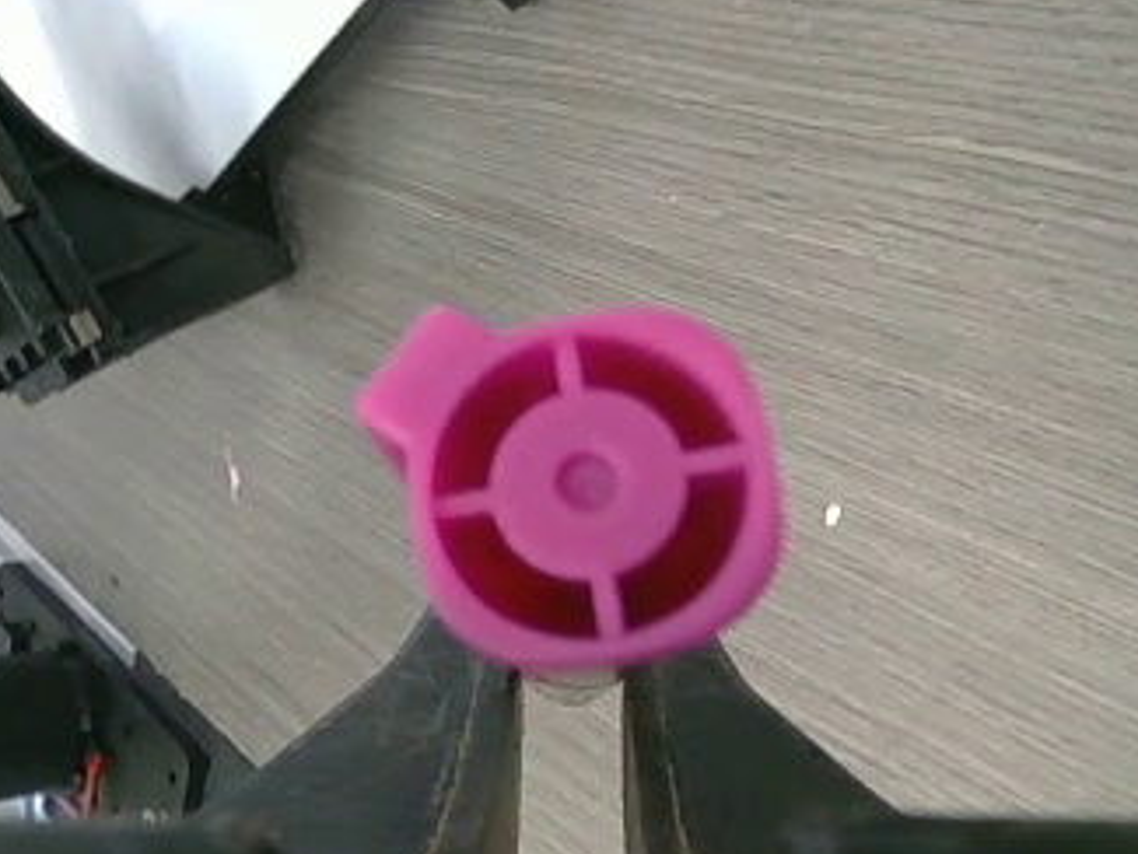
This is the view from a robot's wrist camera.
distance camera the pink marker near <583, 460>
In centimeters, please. Looks like 7.4cm.
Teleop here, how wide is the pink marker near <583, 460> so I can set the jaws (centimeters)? The pink marker near <583, 460>: about 2.0cm.
